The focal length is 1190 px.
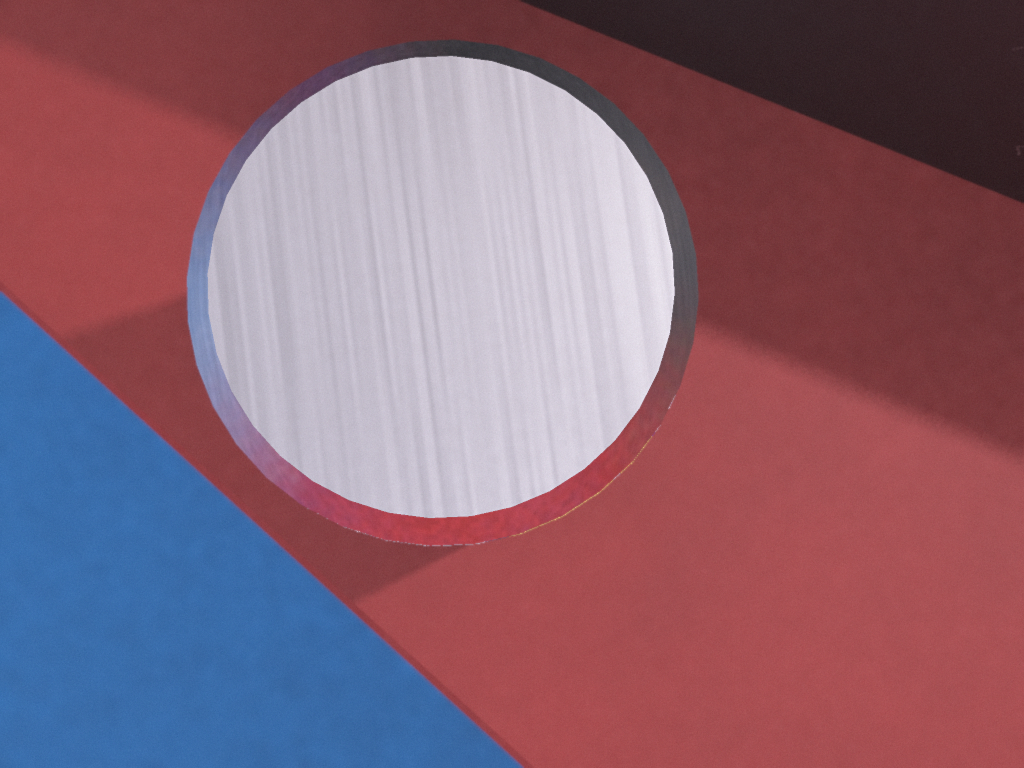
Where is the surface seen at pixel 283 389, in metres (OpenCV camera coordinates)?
(-0.032, 0.001, 0.167)

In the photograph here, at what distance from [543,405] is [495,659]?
0.121 meters

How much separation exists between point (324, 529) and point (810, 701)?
118 mm

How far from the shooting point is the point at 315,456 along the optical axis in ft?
0.544

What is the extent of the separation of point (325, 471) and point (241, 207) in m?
0.039

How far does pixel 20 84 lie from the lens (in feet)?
0.931

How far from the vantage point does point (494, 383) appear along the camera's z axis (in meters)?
0.167

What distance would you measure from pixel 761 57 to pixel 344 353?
0.140 meters

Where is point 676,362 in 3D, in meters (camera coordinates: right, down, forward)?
(0.023, -0.003, 0.169)

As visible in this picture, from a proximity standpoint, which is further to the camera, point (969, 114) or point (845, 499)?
point (845, 499)

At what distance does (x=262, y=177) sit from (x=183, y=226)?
0.119 m

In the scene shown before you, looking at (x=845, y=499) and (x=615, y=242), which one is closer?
(x=615, y=242)

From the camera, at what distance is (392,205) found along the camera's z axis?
0.169 meters

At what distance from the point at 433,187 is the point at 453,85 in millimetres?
15

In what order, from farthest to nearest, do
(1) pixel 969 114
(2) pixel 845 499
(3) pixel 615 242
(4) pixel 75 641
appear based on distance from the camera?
(4) pixel 75 641 > (2) pixel 845 499 > (1) pixel 969 114 > (3) pixel 615 242

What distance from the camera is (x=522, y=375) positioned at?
0.547 ft

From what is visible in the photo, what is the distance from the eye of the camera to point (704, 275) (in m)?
0.279

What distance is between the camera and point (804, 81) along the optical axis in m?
0.265

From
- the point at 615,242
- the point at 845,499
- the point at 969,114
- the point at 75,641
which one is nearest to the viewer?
the point at 615,242

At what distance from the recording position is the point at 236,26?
285 mm

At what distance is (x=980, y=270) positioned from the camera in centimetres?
27.9

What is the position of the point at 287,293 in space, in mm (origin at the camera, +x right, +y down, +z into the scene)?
(-32, -13, 168)

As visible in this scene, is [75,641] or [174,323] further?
[75,641]
